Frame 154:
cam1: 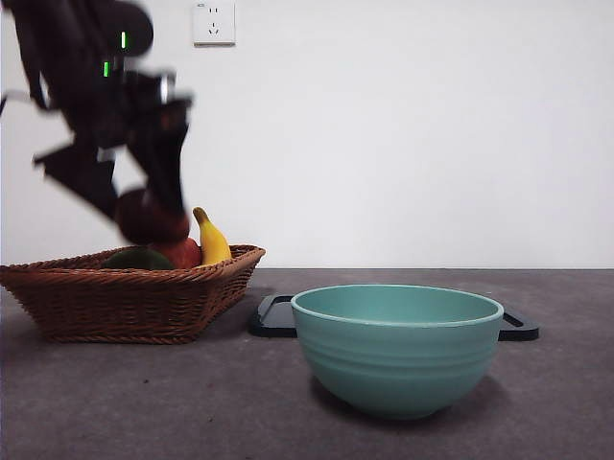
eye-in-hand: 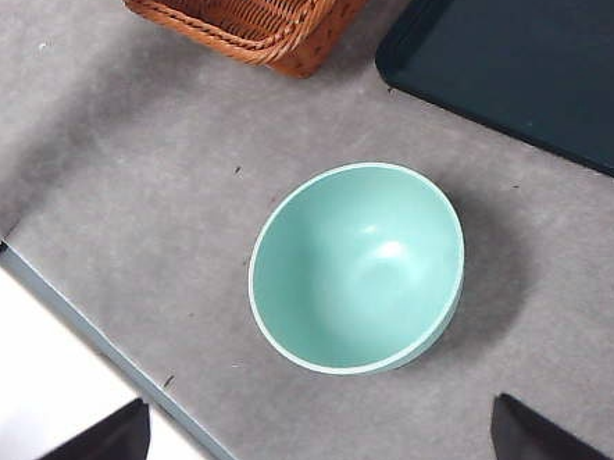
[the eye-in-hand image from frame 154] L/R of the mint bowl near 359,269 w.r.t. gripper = right
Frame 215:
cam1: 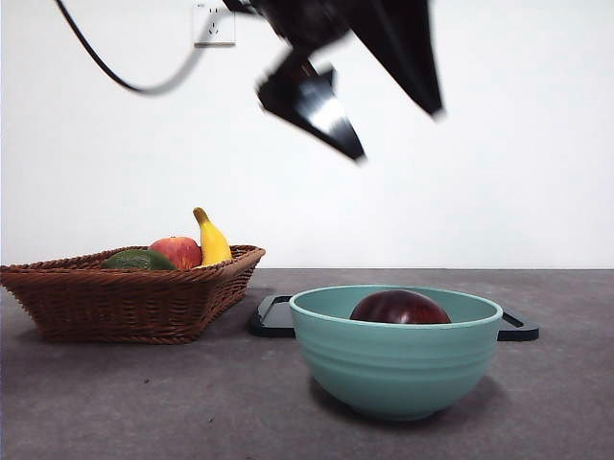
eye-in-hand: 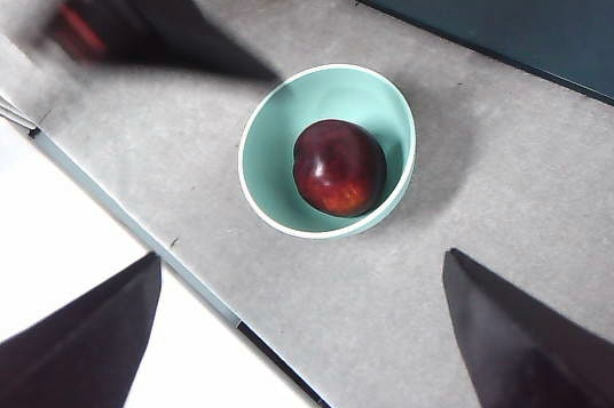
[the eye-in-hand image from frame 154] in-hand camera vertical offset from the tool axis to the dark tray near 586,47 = 6 cm up
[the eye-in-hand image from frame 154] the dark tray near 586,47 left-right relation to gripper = right
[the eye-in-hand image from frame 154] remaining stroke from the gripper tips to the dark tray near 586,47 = 30 cm
